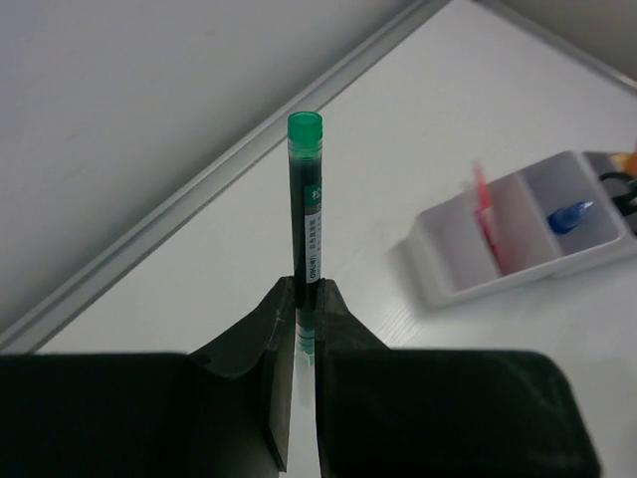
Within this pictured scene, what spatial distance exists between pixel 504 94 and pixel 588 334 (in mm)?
337

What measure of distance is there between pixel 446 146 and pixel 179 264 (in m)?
0.373

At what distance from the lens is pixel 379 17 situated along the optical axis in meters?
0.617

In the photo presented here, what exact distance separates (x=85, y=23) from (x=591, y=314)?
580 millimetres

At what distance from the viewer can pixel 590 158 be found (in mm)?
379

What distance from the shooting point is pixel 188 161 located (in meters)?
0.519

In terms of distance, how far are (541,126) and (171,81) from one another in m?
0.477

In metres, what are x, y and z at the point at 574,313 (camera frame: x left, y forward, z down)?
(-0.287, 0.436, 0.078)

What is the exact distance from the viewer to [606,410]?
399mm

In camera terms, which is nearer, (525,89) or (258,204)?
(258,204)

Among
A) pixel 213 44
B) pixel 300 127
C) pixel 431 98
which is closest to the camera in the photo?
pixel 300 127

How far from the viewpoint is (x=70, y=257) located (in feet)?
1.557

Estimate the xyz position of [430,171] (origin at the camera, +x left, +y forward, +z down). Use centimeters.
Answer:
(-14.1, 50.3, -9.4)

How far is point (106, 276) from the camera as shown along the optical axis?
0.475 m

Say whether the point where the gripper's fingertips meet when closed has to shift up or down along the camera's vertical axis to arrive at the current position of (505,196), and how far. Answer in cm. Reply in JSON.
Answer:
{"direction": "up", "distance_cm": 6.5}

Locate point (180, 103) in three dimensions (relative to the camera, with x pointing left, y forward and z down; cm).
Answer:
(16.3, 44.8, -16.4)

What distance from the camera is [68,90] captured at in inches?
13.68

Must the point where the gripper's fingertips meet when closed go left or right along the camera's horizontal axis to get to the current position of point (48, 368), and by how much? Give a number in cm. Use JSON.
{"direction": "left", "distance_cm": 1.8}

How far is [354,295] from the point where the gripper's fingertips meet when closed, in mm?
305

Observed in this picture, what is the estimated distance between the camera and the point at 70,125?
14.54 inches

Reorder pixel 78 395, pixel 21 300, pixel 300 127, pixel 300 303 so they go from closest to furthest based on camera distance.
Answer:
pixel 78 395 < pixel 300 127 < pixel 300 303 < pixel 21 300

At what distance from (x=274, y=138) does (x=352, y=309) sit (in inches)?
10.12

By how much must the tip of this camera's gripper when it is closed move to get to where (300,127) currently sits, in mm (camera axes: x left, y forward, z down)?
(0, -50, -46)

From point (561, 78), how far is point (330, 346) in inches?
25.31

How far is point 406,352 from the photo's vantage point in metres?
0.035

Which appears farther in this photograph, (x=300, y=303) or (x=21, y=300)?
(x=21, y=300)

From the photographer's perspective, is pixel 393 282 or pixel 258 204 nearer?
pixel 393 282
